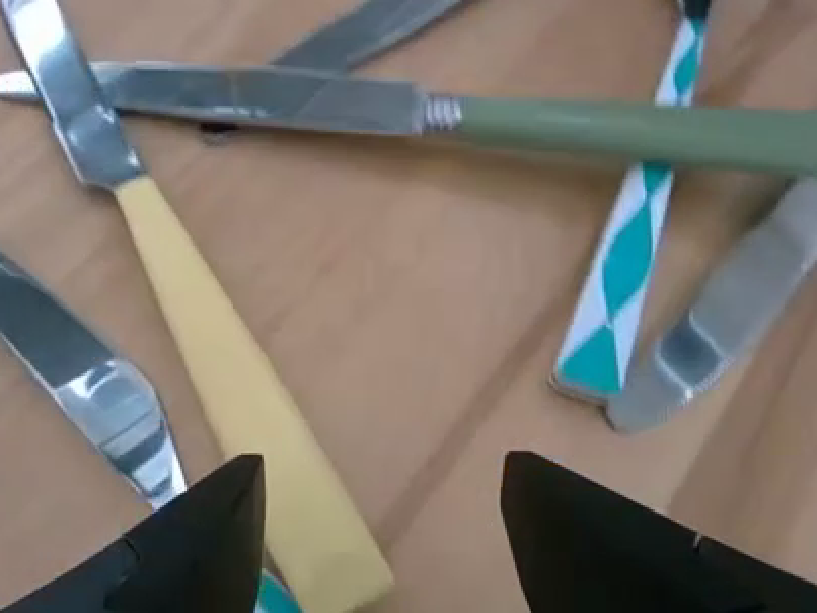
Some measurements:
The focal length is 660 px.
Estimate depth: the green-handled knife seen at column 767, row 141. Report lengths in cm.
15.5 cm

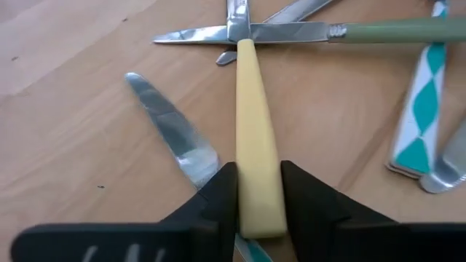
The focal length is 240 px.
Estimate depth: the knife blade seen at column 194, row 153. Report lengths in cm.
10.4 cm

